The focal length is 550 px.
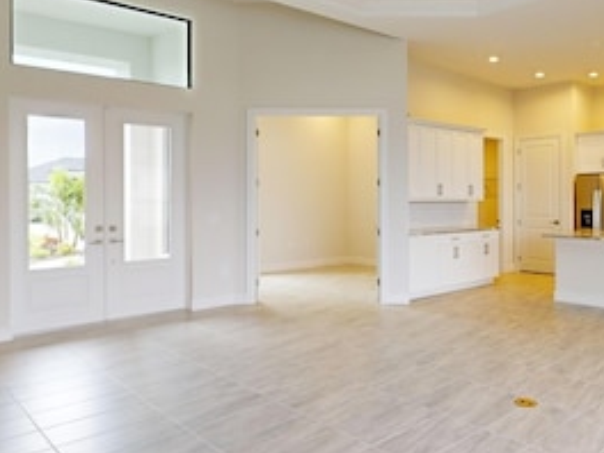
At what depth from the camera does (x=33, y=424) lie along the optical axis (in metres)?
3.63

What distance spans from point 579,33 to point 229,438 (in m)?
5.56

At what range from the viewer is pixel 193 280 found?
21.6 ft

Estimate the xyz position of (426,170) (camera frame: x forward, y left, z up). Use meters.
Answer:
(7.23, -1.75, 0.78)

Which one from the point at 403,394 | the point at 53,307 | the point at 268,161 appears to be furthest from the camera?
the point at 268,161

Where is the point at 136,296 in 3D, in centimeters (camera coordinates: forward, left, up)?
(643, 171, -73)

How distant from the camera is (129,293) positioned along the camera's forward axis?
20.9 ft

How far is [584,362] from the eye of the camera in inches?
162

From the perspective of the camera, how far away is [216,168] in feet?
21.6

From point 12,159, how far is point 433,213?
5170mm

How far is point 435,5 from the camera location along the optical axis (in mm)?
5561

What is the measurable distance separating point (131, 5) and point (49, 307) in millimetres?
3172

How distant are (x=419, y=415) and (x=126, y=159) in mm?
4329

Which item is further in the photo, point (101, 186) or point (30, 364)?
point (101, 186)

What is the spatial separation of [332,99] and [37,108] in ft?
9.93

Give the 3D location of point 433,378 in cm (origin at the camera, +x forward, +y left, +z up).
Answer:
(398, -100, -111)

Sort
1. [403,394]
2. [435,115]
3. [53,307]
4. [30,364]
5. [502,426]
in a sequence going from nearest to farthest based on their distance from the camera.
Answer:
[502,426], [403,394], [30,364], [53,307], [435,115]

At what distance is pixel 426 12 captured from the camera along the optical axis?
5.61 m

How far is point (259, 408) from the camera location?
3.64 metres

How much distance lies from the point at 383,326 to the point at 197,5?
413 cm

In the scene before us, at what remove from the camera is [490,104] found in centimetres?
868

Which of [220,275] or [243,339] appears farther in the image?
[220,275]

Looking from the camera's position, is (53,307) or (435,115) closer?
(53,307)
